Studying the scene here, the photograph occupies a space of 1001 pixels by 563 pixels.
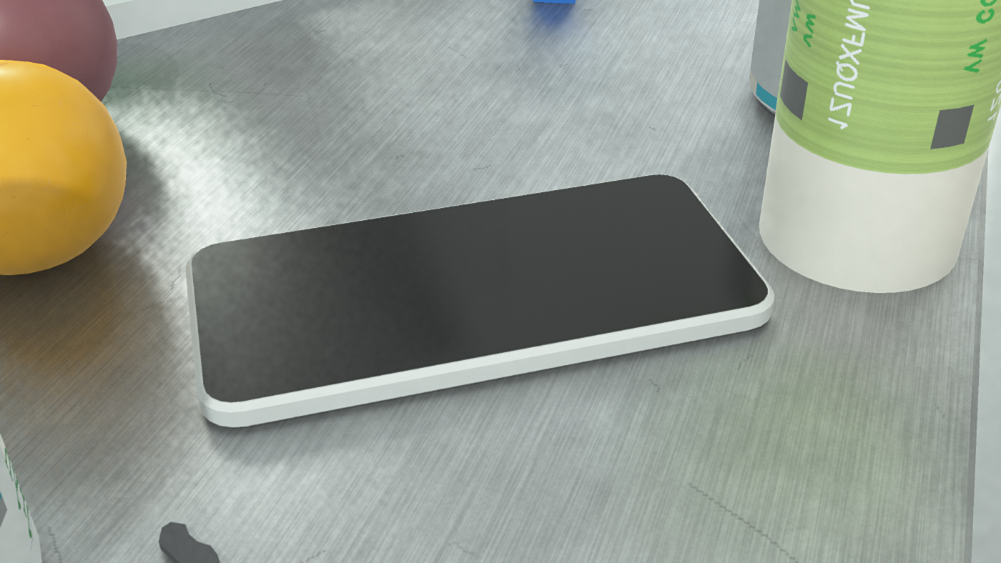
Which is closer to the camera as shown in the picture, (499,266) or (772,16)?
(499,266)

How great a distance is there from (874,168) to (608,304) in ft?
0.263

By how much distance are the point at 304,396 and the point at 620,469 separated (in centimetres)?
8.0

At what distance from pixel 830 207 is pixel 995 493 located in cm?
44.3

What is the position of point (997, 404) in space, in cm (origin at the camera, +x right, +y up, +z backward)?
(32.8, -8.1, -74.6)

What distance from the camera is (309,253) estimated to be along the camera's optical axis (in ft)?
1.091

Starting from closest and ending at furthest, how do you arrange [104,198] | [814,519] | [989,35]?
1. [814,519]
2. [989,35]
3. [104,198]

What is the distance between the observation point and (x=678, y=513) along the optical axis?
0.260 meters

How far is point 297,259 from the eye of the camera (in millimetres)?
330

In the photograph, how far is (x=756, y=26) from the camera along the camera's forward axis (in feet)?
1.362

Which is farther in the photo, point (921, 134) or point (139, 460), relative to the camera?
point (921, 134)

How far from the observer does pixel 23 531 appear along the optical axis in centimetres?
23.2

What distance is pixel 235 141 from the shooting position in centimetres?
40.4

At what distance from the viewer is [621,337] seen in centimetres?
30.1

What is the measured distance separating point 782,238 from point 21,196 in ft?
0.709

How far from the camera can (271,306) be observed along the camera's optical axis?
0.312 metres

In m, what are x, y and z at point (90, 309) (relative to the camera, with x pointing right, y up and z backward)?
(-0.118, -0.008, -0.326)
